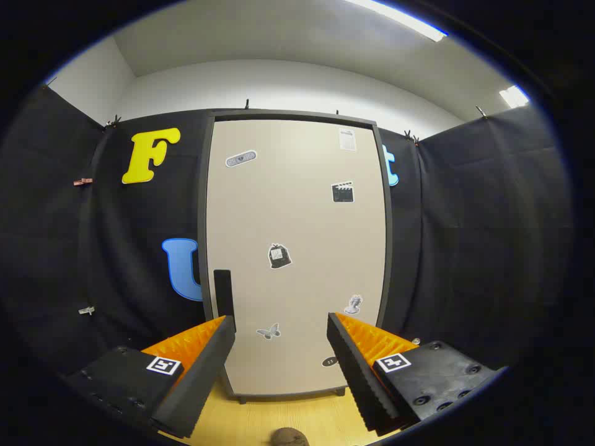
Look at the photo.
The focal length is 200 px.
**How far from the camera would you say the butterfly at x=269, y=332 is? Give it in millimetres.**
It's roughly 335 mm from the lens.

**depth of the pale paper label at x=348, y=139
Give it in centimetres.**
Estimated at 38.0 cm.

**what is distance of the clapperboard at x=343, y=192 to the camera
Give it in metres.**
0.369 m, roughly.

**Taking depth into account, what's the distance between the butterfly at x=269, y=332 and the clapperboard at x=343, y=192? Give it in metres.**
0.338 m

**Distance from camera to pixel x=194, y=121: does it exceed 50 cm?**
Yes.

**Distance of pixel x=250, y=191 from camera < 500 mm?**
Yes.

